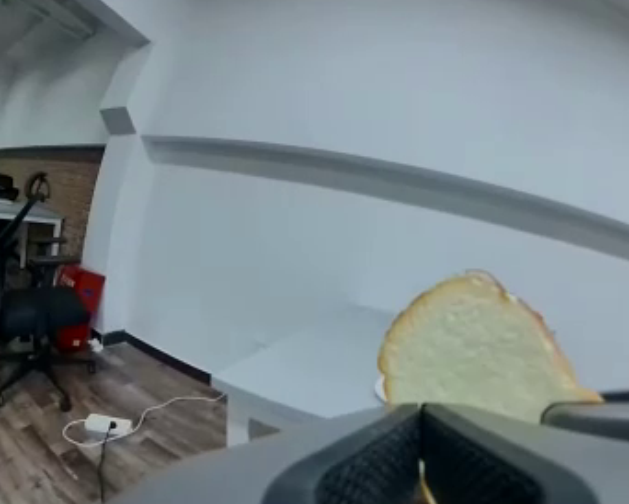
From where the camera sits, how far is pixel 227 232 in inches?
64.38

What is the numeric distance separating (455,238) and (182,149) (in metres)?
1.714

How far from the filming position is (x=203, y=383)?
5.454ft

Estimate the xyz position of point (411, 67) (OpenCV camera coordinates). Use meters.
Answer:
(0.415, -0.930, 1.183)

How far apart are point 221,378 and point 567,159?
152.3 cm

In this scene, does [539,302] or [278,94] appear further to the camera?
[278,94]

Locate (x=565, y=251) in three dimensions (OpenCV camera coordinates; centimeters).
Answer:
(121.6, -1.9, 99.7)

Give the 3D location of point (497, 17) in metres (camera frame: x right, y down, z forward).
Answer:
(0.861, -1.316, 1.025)

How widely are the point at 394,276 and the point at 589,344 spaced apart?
44.17 inches

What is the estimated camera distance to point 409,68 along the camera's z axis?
118.6 cm

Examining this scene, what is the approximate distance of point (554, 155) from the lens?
92.1 centimetres

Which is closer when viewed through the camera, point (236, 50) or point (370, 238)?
point (370, 238)

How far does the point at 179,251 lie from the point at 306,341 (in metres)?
1.332

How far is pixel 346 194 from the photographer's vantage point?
4.613 ft

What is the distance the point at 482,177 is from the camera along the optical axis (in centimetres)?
104.5

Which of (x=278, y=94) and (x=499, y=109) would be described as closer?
(x=499, y=109)

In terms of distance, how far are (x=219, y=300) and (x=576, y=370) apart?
6.603 ft

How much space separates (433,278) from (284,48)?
1.501m

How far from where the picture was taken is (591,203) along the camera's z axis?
849mm

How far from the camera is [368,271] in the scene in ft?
4.404

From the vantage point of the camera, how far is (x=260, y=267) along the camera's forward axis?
5.086 feet
